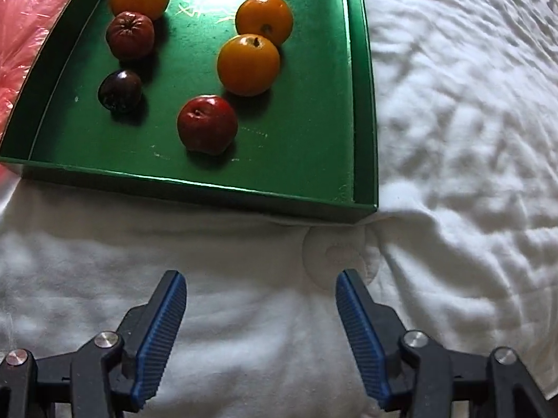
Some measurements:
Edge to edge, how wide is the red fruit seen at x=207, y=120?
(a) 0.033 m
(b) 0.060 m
a
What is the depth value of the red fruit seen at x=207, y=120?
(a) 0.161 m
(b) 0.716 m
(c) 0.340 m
a
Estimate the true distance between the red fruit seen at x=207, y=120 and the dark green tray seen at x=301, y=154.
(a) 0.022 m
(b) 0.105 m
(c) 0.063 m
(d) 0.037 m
c
